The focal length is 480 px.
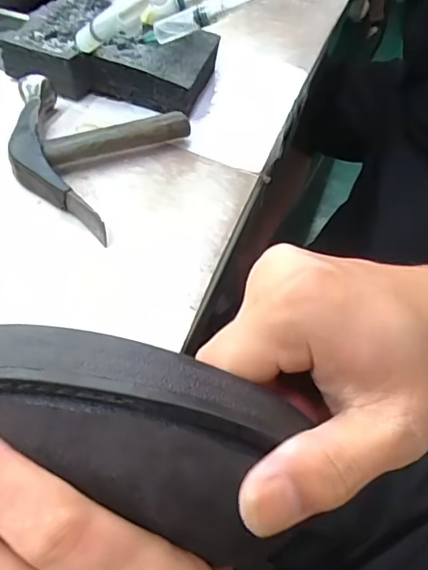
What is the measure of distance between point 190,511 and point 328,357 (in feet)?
0.216

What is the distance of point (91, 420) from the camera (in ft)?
0.483

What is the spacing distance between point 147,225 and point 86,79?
165 millimetres

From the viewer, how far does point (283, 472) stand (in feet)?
0.465

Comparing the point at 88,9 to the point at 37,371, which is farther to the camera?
the point at 88,9

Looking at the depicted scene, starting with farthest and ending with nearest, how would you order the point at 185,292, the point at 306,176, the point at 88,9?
the point at 306,176, the point at 88,9, the point at 185,292

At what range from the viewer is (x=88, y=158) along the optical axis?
0.358 meters

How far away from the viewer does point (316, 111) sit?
0.938 metres

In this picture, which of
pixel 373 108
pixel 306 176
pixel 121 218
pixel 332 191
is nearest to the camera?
pixel 121 218

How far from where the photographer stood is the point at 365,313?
0.520 ft

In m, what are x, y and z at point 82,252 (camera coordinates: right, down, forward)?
(-0.088, -0.021, 0.323)

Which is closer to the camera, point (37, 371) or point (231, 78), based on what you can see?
point (37, 371)

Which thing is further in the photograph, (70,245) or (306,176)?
(306,176)

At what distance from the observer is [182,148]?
1.271 ft

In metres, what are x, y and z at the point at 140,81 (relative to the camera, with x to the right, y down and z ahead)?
(-0.060, -0.166, 0.398)

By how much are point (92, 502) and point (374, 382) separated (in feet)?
0.320

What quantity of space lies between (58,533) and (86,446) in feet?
0.080

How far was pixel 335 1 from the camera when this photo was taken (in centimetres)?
60.6

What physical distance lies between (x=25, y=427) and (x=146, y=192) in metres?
0.233

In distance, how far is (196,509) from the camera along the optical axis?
5.69 inches

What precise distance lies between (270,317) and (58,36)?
37.7 centimetres

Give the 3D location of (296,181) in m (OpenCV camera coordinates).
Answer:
(0.199, -0.248, 1.159)

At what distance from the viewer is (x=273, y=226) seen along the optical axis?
128.8 centimetres
